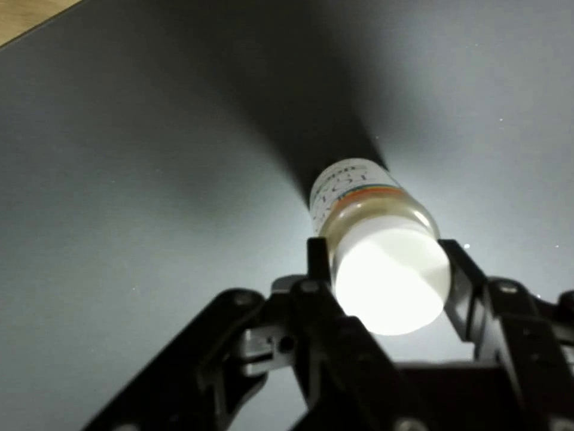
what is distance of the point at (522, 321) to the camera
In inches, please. 3.9 inches
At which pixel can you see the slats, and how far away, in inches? I don't see any slats in this image.
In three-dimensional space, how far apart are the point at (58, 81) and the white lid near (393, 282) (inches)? 7.8 inches
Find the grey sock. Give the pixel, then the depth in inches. I can't answer that: there isn't a grey sock in the photo.
